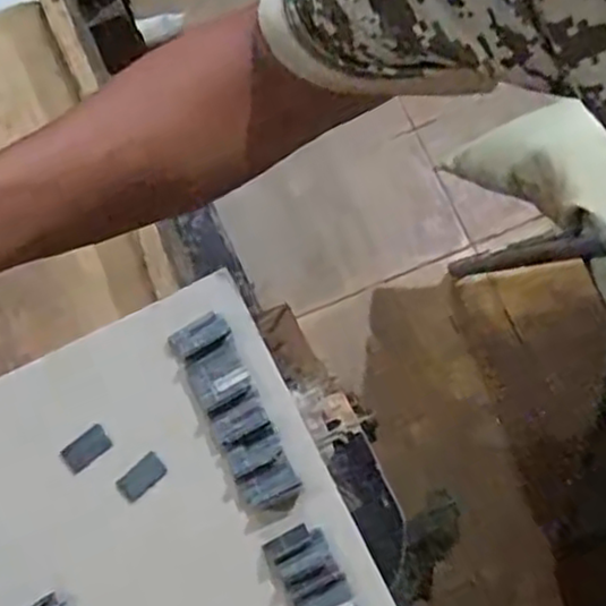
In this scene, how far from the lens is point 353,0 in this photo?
33.3 cm

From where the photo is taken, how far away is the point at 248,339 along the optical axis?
0.33m

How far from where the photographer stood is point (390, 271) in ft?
3.65

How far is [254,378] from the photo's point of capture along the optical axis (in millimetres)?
326

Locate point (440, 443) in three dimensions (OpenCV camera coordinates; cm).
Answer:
(18.5, 18.9, 102.7)

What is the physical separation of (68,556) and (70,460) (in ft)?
0.12

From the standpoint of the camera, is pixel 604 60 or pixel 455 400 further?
pixel 455 400

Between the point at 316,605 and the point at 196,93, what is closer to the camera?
the point at 316,605

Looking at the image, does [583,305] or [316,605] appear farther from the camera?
[583,305]

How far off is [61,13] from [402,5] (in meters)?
0.55

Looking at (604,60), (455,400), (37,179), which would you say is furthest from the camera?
(455,400)

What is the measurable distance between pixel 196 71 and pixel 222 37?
25 millimetres

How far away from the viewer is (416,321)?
1.08 m

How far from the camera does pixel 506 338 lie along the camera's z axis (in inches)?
42.32

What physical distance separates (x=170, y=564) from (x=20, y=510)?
6.5 cm

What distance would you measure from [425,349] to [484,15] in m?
0.78

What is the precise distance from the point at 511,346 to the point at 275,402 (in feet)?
2.63

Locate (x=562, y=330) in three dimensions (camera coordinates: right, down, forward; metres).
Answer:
(0.366, 0.038, 1.070)

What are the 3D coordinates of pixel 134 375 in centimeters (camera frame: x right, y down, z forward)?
(-7.2, 3.1, 33.0)

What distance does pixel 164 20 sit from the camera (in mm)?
1184

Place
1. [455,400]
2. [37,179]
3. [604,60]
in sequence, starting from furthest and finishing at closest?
[455,400]
[37,179]
[604,60]

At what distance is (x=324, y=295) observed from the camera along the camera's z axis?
1088 millimetres

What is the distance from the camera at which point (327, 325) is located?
3.592ft
